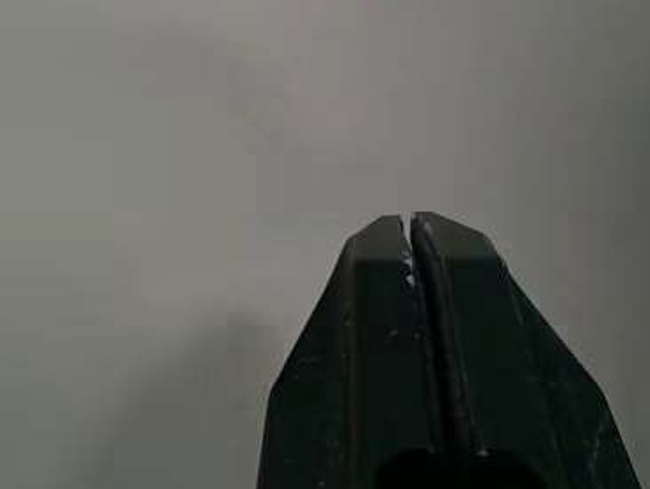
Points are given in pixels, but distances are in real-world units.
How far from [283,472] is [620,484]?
2.8cm

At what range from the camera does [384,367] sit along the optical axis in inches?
2.57

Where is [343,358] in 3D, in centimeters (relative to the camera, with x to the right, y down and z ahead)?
(0.2, 1.1, 6.8)

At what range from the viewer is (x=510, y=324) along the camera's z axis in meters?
0.069

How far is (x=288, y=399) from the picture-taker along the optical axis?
0.067 meters

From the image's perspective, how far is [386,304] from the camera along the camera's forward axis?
7.1cm

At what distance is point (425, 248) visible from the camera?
0.259 ft

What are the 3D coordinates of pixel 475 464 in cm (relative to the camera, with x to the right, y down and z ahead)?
(1.3, 1.9, 6.0)

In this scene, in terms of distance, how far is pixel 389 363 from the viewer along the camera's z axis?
0.066m

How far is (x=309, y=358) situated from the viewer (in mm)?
70

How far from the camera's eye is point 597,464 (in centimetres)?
6.0

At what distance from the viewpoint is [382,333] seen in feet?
0.223

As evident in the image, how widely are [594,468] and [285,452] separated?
0.026 meters

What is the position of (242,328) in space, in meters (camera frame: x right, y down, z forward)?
(-0.014, 0.014, 0.120)
